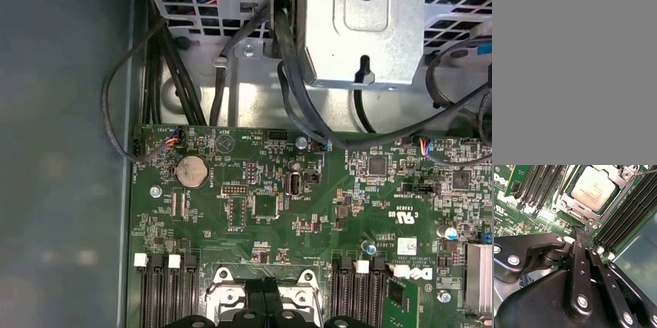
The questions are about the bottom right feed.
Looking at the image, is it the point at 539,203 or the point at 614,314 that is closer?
the point at 614,314

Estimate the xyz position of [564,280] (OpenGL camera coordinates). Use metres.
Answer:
(-0.006, -0.020, -0.080)

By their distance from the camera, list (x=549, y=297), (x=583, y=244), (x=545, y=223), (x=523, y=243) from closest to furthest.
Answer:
(x=549, y=297)
(x=523, y=243)
(x=583, y=244)
(x=545, y=223)

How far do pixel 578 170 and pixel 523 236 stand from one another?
113 mm

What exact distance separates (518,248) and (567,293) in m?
0.038

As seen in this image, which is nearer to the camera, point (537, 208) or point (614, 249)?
point (537, 208)

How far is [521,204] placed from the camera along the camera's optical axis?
0.524ft

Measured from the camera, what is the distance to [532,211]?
16.6cm

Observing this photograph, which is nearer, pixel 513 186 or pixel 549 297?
pixel 549 297

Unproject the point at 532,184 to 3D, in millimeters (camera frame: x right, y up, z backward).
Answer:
(-52, 76, -161)

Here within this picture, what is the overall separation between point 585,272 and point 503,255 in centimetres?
4.9

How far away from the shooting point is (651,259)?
161mm

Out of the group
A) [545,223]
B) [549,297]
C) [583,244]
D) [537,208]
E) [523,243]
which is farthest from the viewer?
[545,223]

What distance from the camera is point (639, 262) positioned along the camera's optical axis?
6.87 inches

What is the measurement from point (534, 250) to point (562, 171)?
0.114 metres

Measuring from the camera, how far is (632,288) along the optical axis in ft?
0.345

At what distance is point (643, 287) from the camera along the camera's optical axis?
153mm

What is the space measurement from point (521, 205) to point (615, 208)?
0.121m

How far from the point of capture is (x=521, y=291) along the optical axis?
0.059 metres

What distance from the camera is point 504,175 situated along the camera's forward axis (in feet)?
0.518

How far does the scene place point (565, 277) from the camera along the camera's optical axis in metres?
0.083

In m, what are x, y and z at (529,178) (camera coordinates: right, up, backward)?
(-0.055, 0.081, -0.157)

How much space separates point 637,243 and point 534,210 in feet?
0.481
